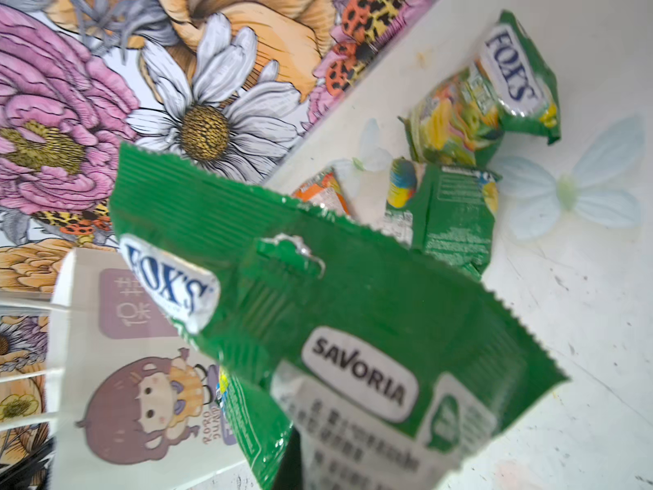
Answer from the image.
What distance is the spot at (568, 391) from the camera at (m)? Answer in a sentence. The range from the camera to the spot at (568, 391) is 0.220 metres.
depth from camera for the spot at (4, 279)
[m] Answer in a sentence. From the lens, the spot at (4, 279) is about 0.610 metres away.
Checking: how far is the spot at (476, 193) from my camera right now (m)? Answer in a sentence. The distance from the camera to the spot at (476, 193) comes out to 0.250 metres.
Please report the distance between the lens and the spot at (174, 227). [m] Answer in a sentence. In camera coordinates, the spot at (174, 227) has a depth of 0.077 metres.
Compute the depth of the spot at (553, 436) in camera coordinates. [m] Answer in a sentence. The camera sees the spot at (553, 436) at a depth of 0.221 metres.
